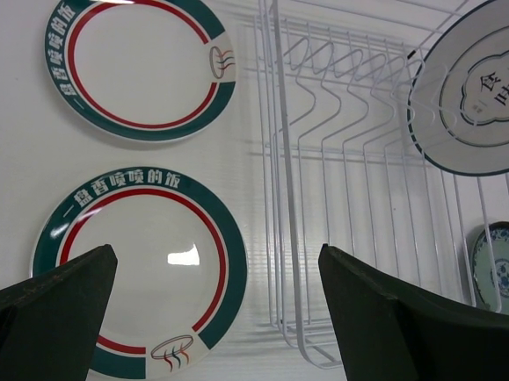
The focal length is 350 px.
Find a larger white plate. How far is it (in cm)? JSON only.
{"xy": [459, 98], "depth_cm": 39.5}
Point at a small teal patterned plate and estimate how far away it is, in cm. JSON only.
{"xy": [483, 274], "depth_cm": 46.3}
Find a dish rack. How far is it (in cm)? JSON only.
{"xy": [352, 186], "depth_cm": 43.3}
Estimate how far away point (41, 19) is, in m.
0.36
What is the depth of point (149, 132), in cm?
35.9
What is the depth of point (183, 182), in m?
0.35
